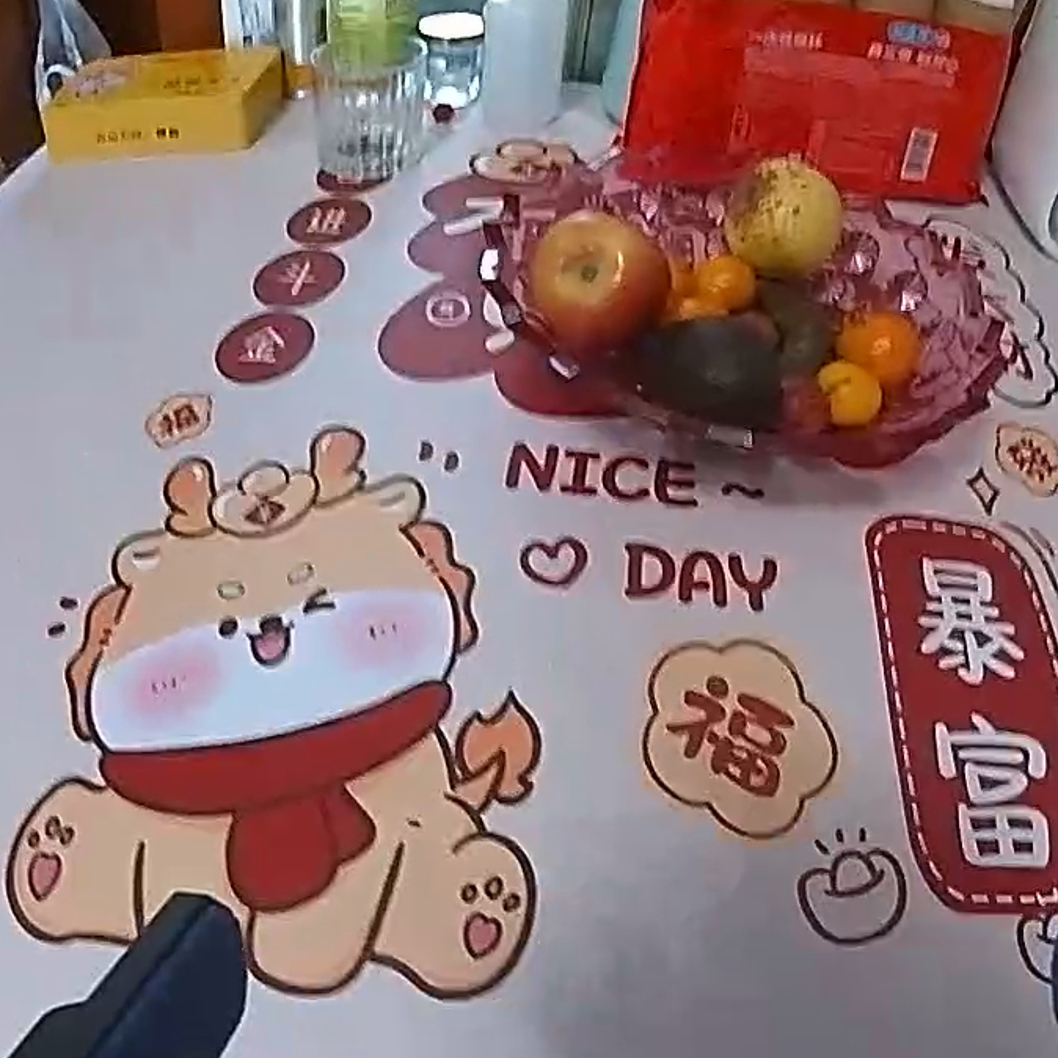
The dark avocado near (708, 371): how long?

The longest measurement of the dark avocado near (708, 371) is around 6.8 cm.

